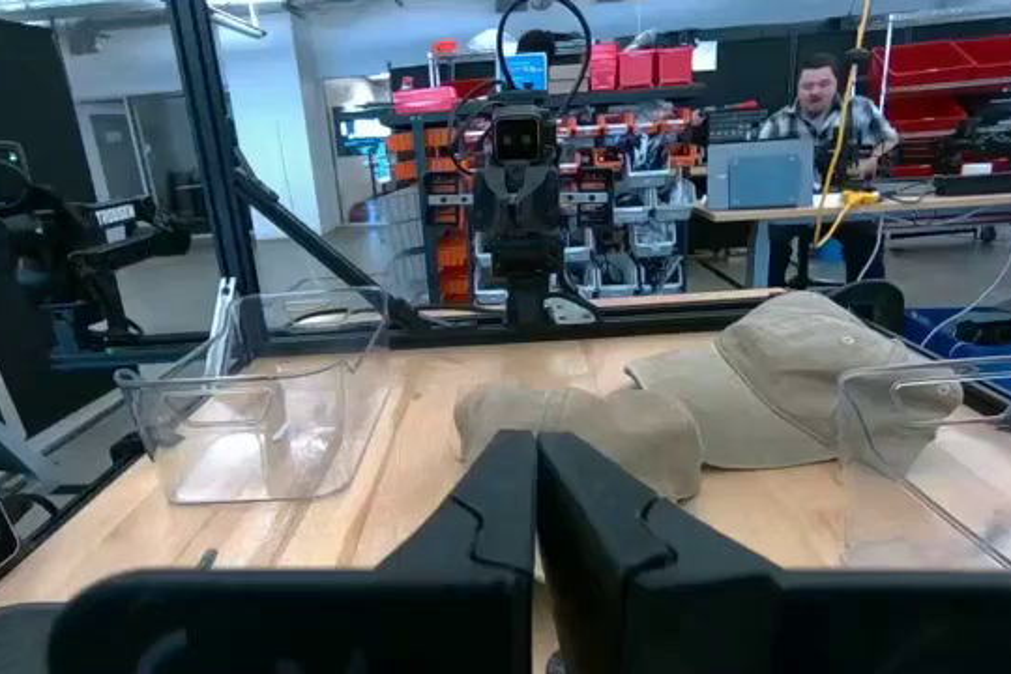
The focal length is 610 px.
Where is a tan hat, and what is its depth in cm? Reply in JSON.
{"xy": [755, 384], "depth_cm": 45.6}
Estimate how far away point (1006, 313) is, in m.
2.580
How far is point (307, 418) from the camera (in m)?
0.434
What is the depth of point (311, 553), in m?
0.392
